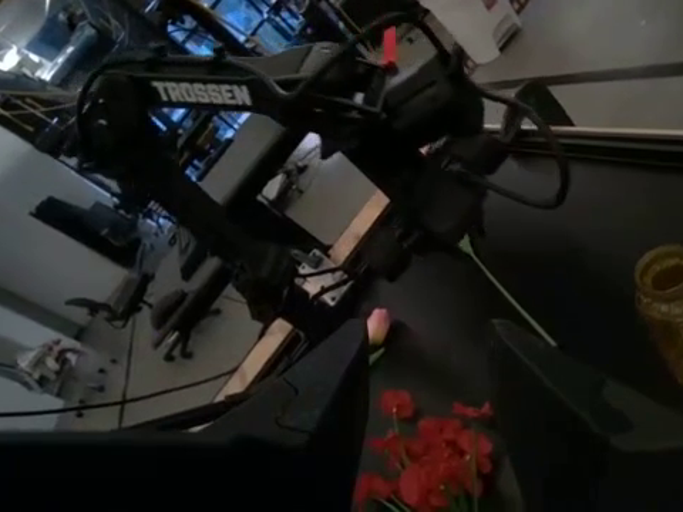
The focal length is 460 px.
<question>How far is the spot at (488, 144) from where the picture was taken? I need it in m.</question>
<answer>The spot at (488, 144) sits about 0.438 m away.</answer>
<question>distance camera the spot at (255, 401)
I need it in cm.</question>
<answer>Around 6.7 cm.</answer>
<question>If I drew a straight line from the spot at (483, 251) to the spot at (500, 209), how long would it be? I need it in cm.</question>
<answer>6.2 cm</answer>
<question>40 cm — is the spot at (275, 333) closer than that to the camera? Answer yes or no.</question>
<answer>no</answer>
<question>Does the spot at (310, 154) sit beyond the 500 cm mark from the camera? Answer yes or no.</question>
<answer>no</answer>
